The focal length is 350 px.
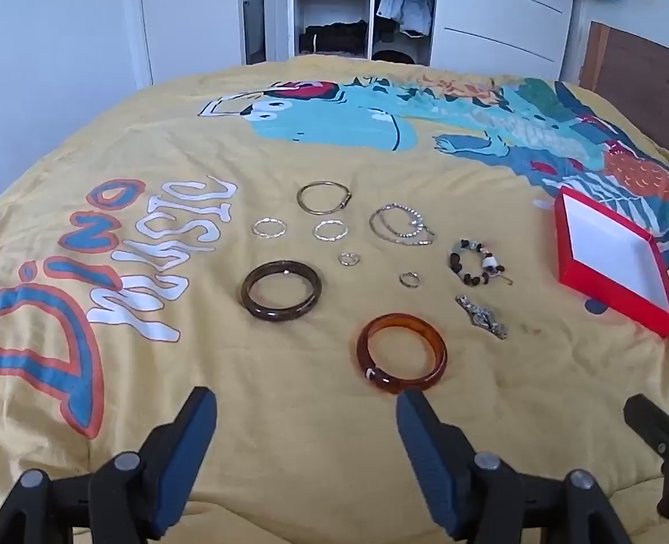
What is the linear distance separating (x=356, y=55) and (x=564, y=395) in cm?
173.0

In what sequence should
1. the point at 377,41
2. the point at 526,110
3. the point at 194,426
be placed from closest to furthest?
the point at 194,426
the point at 526,110
the point at 377,41

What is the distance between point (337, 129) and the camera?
2.023 feet

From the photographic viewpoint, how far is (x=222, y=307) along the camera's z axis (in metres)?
0.296

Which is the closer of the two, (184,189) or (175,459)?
(175,459)

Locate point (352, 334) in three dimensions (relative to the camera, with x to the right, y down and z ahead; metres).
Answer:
(0.015, 0.052, 0.290)

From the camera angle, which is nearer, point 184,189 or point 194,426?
point 194,426

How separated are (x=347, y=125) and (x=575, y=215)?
1.439 feet

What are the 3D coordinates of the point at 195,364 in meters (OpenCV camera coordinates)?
(-0.108, 0.071, 0.251)

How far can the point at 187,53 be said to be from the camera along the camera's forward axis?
5.500 feet

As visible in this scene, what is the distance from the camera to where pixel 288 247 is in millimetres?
372

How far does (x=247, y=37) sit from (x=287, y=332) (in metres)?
1.939

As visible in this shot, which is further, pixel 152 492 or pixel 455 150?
pixel 455 150

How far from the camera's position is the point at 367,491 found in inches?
7.56

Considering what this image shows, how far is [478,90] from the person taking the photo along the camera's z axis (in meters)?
0.990

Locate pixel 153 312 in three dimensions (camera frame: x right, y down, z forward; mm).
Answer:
(-160, 34, 280)

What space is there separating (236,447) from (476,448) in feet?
0.564

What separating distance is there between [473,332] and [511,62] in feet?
5.599

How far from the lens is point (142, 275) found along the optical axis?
1.021 feet

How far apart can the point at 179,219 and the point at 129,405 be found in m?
0.246

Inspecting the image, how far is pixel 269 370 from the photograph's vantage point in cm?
25.6

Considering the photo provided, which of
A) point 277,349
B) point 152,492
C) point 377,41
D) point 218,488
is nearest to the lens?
point 152,492

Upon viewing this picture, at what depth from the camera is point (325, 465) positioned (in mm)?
204
